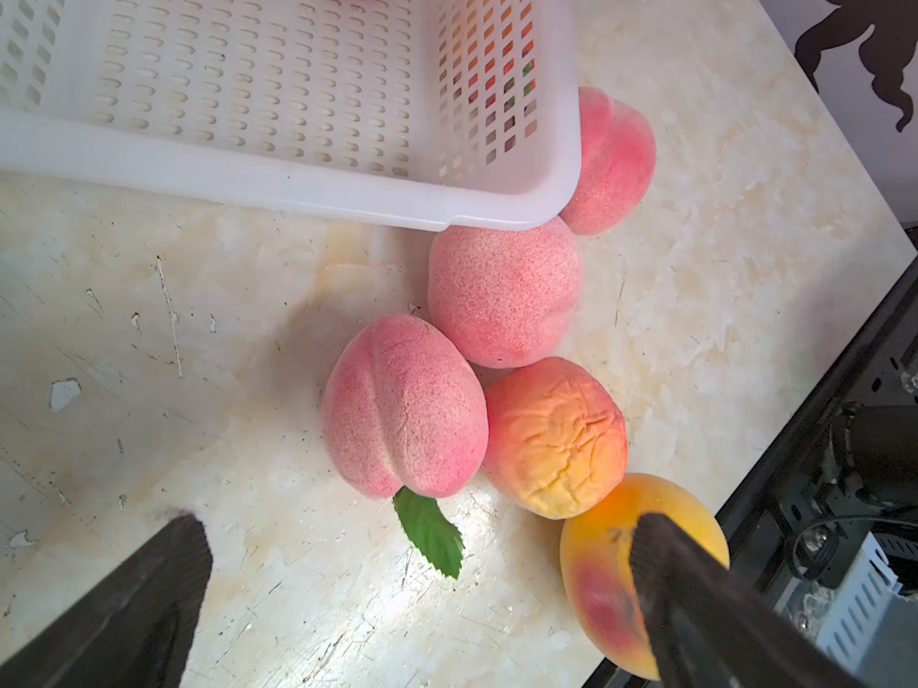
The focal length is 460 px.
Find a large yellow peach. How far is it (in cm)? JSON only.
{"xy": [597, 585], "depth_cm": 21.1}
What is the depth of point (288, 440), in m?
0.228
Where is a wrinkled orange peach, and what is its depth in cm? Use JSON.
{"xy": [556, 446], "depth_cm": 20.5}
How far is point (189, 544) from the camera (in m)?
0.089
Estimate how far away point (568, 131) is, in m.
0.197
